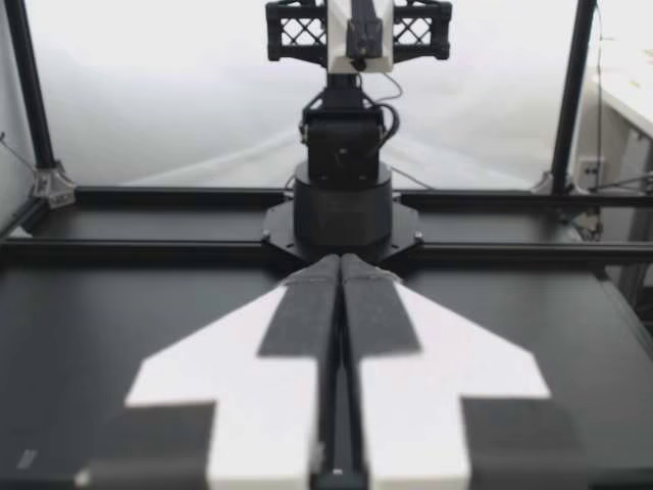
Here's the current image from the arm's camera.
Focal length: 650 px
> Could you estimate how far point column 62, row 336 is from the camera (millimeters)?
approx. 649 mm
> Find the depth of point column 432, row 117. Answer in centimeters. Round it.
approx. 93 cm
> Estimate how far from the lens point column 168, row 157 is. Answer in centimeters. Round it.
approx. 97 cm
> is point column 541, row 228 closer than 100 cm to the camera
yes
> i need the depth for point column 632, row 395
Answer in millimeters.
approx. 569 mm
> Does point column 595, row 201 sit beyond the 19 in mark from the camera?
yes
